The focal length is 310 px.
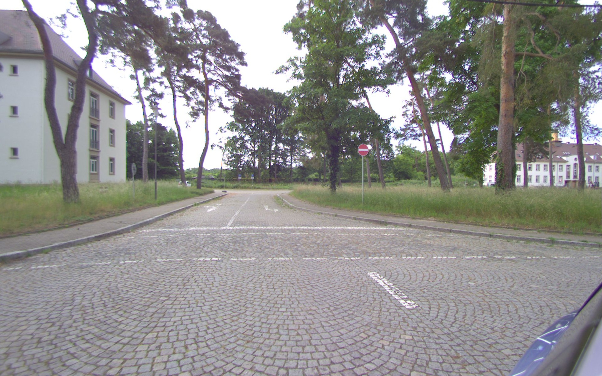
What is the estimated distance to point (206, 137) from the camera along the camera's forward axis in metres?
35.2

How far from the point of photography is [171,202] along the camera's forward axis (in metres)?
19.8

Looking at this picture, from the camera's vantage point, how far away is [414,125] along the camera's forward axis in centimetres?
6015

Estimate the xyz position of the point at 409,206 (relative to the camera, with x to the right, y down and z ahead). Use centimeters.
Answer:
(495, 92, 1364)

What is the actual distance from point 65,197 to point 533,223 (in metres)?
17.2

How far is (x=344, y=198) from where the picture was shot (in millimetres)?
18248

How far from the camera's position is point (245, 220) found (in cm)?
1209

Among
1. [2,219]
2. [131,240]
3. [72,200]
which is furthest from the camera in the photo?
[72,200]

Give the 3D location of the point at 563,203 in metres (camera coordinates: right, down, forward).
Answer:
(8.82, 0.61, 10.29)

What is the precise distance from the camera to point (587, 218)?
984 centimetres

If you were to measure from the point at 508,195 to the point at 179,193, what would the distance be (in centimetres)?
2149

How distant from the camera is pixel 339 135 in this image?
20.7 meters

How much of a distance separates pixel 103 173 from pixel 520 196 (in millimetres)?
41482

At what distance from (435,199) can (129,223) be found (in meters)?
11.6

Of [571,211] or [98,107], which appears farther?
[98,107]

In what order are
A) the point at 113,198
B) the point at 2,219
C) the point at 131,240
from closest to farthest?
the point at 131,240 < the point at 2,219 < the point at 113,198

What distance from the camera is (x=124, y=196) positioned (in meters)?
15.2

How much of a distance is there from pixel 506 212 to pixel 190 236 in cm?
1076

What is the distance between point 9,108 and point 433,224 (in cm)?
3482

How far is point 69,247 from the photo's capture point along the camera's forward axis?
7459 millimetres

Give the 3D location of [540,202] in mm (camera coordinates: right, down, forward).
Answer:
(8346, 608, 10691)

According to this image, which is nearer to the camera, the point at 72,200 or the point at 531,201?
the point at 531,201

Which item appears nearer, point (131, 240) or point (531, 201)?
point (131, 240)
